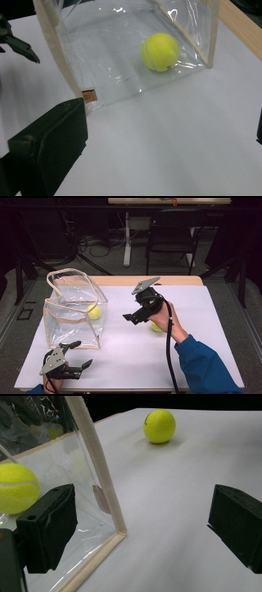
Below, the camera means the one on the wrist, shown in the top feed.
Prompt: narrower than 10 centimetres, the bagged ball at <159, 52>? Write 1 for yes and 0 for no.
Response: 1

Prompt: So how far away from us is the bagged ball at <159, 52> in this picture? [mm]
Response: 297 millimetres

